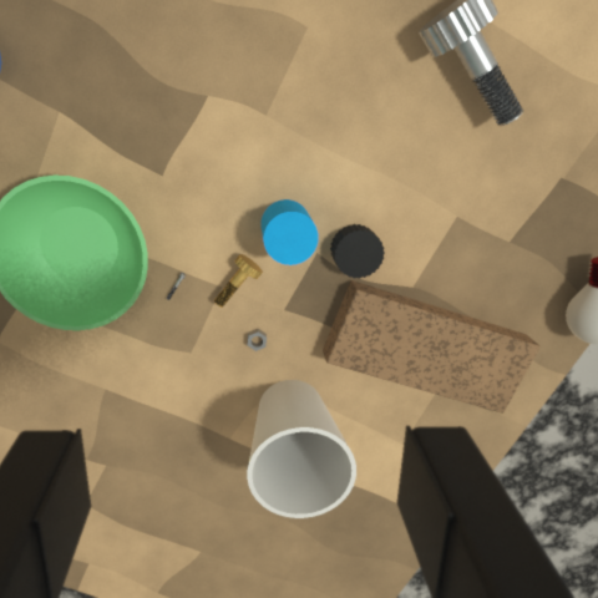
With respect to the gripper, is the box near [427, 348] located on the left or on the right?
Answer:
right
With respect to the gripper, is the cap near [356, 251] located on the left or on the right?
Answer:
right
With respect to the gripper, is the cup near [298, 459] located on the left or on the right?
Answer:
right
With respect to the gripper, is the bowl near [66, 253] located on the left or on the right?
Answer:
left
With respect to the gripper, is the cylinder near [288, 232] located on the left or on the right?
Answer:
right
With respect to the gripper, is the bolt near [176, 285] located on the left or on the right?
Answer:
left
